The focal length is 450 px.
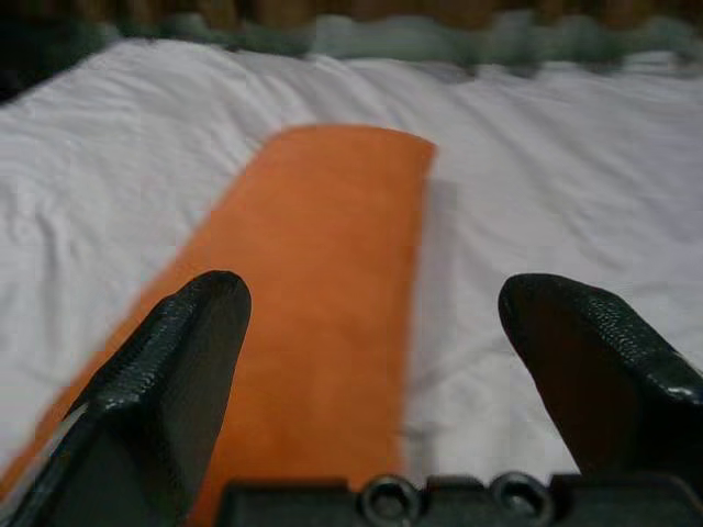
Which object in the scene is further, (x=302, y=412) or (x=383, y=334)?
(x=383, y=334)

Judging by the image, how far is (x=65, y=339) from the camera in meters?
0.415

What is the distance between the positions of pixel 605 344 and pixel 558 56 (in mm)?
992

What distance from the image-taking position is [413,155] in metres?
0.502

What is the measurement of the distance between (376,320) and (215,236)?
15.7cm

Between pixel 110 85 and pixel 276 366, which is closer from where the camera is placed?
pixel 276 366

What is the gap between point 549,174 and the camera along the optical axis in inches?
23.62

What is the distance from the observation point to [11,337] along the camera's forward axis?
1.373 ft

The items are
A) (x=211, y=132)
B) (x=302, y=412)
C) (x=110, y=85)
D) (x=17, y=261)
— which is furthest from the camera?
(x=110, y=85)

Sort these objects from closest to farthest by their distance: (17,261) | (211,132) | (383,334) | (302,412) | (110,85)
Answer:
(302,412) < (383,334) < (17,261) < (211,132) < (110,85)

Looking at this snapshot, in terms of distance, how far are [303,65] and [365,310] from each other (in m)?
0.787

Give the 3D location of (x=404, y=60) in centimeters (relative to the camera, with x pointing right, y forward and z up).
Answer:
(11.2, 93.5, 42.3)

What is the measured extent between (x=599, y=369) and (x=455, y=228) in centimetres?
46.3

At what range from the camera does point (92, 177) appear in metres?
0.630

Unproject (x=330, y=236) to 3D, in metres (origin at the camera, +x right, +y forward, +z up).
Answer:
(-0.017, 0.347, 0.019)

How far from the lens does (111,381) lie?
61 millimetres

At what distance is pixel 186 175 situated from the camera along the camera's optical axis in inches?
24.76

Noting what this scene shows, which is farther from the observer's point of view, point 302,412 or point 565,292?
point 302,412

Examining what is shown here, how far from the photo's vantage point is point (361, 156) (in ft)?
1.551

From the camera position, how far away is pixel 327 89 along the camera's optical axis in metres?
0.840

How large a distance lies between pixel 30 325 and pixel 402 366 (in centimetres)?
37.3

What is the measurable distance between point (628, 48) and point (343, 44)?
57.0 cm

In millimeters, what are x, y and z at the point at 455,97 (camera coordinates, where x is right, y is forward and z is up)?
(189, 807, 298)
